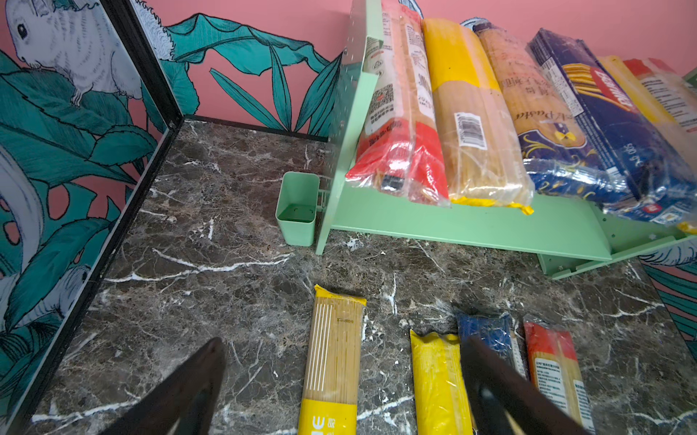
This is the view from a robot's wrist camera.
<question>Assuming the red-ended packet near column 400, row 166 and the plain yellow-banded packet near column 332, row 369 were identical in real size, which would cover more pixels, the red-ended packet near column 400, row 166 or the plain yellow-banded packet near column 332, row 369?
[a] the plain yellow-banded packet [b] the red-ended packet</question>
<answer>b</answer>
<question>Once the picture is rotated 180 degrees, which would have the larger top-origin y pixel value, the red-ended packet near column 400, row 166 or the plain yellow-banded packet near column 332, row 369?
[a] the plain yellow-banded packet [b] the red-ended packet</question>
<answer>b</answer>
